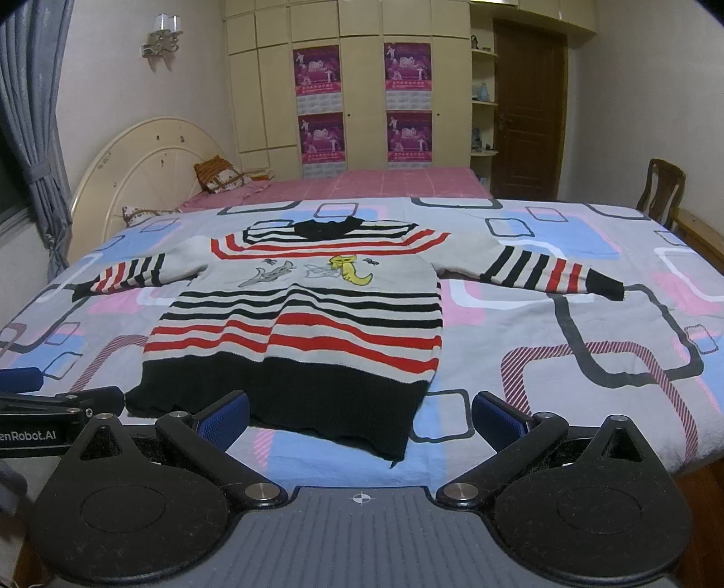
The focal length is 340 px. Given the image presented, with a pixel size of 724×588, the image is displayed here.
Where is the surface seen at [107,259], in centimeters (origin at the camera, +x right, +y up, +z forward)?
(-68.4, 14.5, 69.8)

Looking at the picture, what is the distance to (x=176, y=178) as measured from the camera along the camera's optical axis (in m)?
1.776

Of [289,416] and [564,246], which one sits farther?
[564,246]

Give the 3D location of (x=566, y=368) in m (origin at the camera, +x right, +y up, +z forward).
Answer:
(0.249, -0.067, 0.362)

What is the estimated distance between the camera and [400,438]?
0.301 m

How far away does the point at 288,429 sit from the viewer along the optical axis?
0.319m

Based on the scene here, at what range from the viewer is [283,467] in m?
0.285

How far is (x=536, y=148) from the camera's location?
9.292 feet

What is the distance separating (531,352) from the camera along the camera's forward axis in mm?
393

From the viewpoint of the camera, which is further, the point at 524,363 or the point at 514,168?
the point at 514,168

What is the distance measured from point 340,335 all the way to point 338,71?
278.2cm

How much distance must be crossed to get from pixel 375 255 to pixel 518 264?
10.61 inches

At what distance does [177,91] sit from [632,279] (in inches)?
100.65

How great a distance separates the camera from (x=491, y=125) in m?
2.763

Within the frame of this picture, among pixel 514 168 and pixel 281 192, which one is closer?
pixel 281 192

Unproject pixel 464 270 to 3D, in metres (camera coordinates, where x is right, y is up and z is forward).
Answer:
(0.166, 0.073, 0.546)

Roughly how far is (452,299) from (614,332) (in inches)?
10.31

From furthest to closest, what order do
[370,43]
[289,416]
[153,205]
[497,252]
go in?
[370,43]
[153,205]
[497,252]
[289,416]

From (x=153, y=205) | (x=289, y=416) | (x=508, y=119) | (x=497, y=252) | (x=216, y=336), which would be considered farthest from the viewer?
(x=508, y=119)

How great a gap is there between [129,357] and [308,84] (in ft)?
9.170

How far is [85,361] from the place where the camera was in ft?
1.301

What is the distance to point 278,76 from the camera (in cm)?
229.6

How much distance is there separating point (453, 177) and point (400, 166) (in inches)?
34.89
